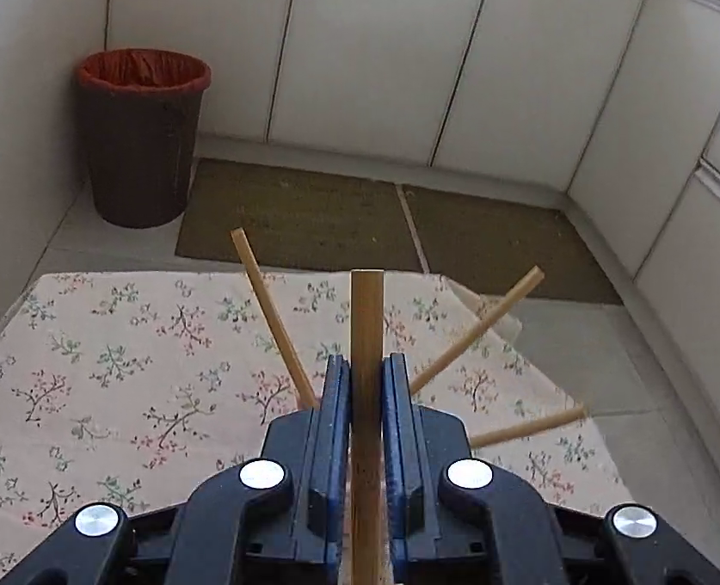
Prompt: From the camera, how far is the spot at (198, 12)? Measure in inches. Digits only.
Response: 37.7

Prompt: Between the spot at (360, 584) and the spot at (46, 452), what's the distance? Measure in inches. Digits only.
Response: 12.9

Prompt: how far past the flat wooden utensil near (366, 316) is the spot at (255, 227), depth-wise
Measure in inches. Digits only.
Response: 37.2

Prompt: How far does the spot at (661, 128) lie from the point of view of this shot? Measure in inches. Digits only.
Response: 38.8

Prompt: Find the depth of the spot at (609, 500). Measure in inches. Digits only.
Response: 17.0

